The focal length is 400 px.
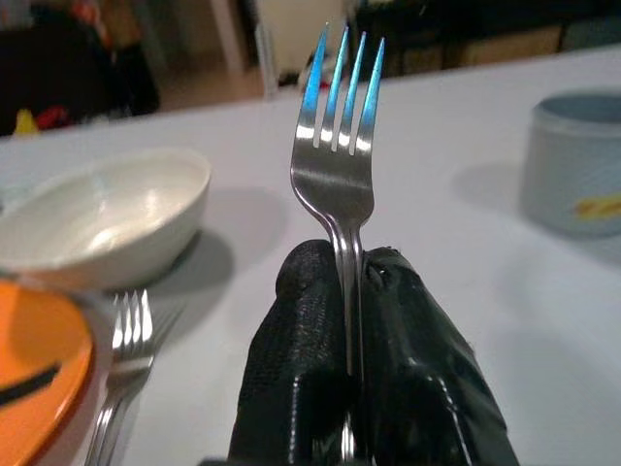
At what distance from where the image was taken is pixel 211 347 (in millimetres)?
232

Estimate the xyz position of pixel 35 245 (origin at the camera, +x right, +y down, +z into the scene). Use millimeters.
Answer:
(-208, 8, 288)

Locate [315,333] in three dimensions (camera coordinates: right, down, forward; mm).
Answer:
(0, 16, 65)

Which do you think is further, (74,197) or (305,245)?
(74,197)

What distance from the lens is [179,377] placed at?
0.715 ft

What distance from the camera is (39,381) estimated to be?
0.680 ft

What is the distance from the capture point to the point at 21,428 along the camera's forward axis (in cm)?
18.5

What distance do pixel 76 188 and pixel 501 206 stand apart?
34.9cm

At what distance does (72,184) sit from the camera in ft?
1.079

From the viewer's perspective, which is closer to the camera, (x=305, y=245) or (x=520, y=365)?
(x=305, y=245)

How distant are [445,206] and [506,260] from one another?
0.246 ft

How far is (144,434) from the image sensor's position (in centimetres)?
19.2

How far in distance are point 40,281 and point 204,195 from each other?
0.111m

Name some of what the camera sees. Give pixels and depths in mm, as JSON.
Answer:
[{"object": "silver fork", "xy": [340, 146], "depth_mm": 124}, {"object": "bowl", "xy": [98, 218], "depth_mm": 326}]

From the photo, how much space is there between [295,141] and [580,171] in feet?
0.669

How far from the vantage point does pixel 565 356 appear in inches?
7.67

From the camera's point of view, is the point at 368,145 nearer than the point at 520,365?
Yes

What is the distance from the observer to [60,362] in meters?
0.214
